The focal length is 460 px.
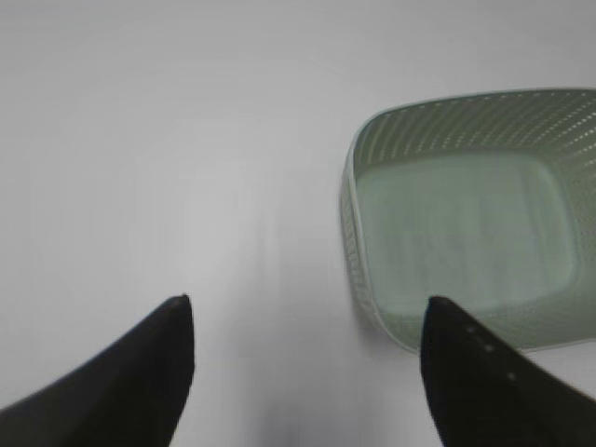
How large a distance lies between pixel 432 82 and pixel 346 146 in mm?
90

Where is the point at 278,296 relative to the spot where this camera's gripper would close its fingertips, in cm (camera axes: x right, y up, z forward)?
(-1.8, -3.1, 21.9)

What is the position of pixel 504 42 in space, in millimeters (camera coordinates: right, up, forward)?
(169, 140, 383)

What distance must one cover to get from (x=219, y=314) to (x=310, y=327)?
6.8cm

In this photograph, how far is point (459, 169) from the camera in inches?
14.24

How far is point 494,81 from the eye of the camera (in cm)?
37.6

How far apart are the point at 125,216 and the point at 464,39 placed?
12.11 inches

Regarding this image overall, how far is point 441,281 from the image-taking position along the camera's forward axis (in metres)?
0.344

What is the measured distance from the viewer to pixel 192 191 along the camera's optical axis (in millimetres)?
351

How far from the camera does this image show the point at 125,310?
0.333 metres

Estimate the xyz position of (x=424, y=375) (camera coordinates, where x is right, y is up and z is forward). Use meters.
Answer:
(0.031, -0.042, 0.117)

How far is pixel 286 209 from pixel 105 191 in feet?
0.451

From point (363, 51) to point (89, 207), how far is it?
0.249 meters

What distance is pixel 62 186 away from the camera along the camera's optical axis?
1.141 feet

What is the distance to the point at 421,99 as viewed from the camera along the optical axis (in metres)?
0.372

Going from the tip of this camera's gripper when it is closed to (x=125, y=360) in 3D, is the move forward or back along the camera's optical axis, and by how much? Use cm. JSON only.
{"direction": "back", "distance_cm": 3.5}

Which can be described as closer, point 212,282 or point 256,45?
point 212,282

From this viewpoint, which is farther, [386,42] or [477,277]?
[386,42]

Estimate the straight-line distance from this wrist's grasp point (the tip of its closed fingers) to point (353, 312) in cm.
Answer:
22.6

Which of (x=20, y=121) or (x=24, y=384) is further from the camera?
(x=20, y=121)

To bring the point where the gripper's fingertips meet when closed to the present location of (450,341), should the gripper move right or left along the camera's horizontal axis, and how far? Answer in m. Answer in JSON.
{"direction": "right", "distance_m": 0.030}

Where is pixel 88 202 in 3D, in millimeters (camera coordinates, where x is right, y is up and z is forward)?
(-160, 6, 346)

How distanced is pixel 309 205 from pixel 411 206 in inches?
3.10

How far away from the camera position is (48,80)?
0.364 m

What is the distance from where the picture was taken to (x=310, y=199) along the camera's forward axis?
1.157ft
